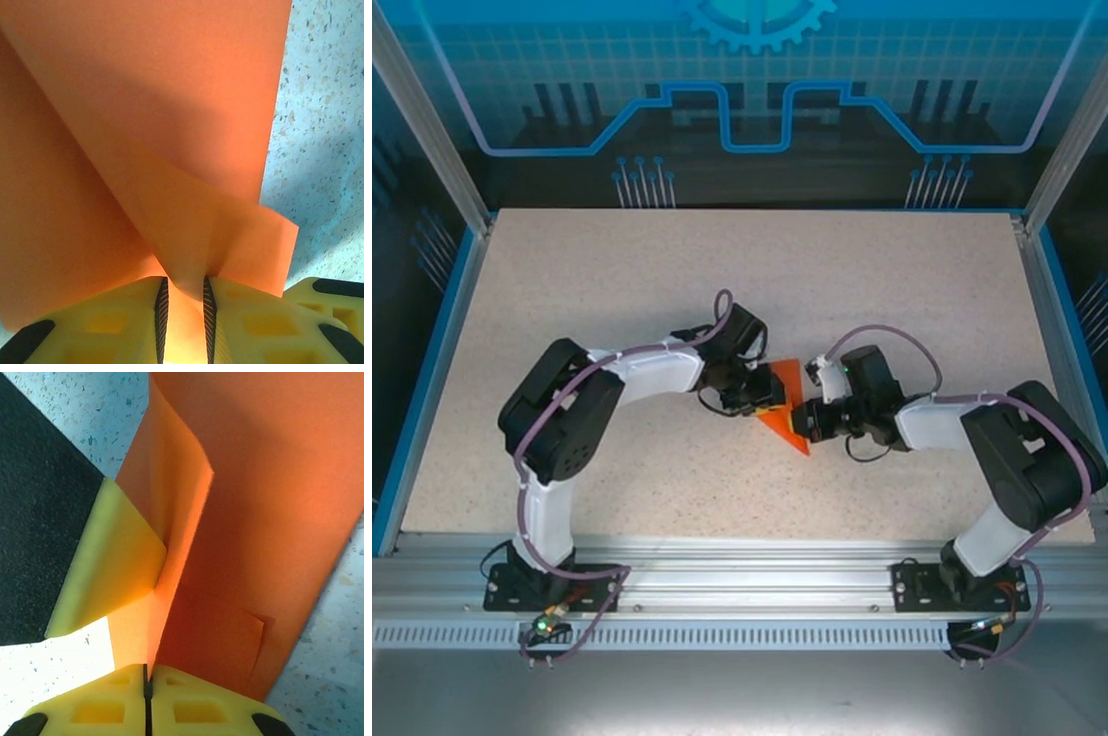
Determine whether the paper located at (270, 490) is within 0.03 m of the end-effector fingertips. Answer: no
